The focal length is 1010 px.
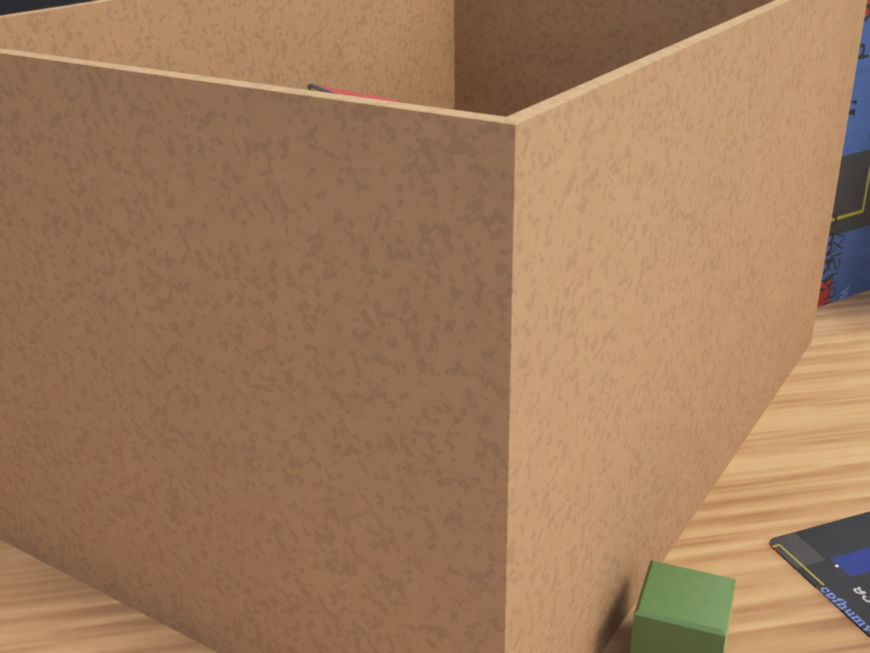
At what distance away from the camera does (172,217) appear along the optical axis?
237 millimetres

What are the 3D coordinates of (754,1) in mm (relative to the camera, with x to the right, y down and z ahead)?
(137, -139, 431)

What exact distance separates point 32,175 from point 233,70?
144mm

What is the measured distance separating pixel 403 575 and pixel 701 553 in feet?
0.453

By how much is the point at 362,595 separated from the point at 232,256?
9.0 centimetres

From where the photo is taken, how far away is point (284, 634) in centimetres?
27.6

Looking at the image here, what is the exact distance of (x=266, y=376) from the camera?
23.9 centimetres

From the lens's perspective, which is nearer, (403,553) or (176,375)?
(403,553)

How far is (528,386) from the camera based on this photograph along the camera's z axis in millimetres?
207

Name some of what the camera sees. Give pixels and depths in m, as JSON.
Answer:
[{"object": "cube", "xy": [682, 611], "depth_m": 0.275}]

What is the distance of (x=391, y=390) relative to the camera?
219 millimetres

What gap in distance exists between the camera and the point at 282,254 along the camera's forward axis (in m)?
0.221

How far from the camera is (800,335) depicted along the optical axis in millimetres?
451

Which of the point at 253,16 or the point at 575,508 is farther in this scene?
the point at 253,16

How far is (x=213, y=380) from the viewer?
25.1 cm

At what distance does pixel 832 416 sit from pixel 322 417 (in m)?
0.264

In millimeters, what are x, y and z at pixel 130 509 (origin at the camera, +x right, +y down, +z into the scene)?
(-89, 54, 295)

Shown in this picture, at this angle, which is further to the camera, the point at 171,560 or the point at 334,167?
the point at 171,560
